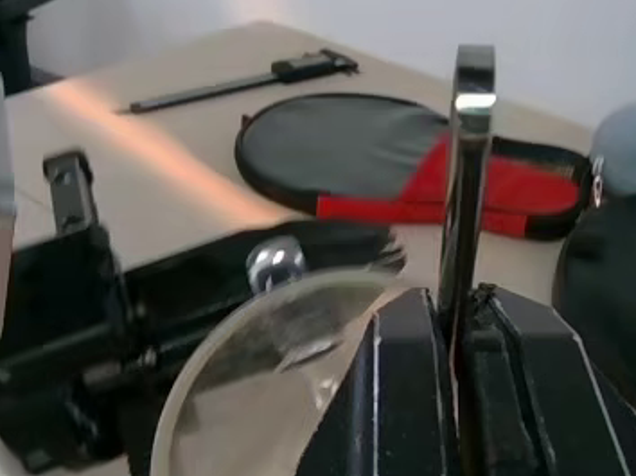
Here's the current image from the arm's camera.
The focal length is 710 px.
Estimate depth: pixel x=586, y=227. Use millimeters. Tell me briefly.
That's 443 millimetres.
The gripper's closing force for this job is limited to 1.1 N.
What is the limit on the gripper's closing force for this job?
The gripper's closing force is limited to 1.1 N.
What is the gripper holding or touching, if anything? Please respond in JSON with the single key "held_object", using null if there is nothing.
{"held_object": "narrow shiny metal object resembling a utensil handle"}
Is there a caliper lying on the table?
Yes, a caliper is lying on the table.
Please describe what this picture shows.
The picture shows dark gripper jaws with a shiny, narrow metal object between them above a light-coloured table, on which there are a round-rimmed transparent object, a black and red case, a caliper and some black equipment.
